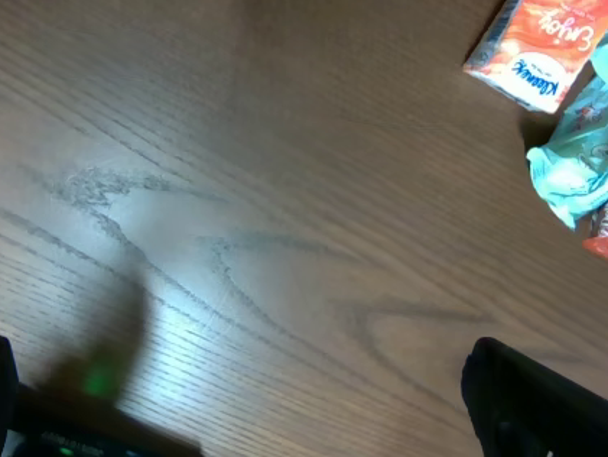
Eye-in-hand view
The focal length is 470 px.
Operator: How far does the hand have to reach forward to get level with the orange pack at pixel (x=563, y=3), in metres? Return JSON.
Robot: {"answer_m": 0.202}
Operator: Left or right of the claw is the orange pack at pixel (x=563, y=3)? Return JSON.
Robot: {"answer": "right"}
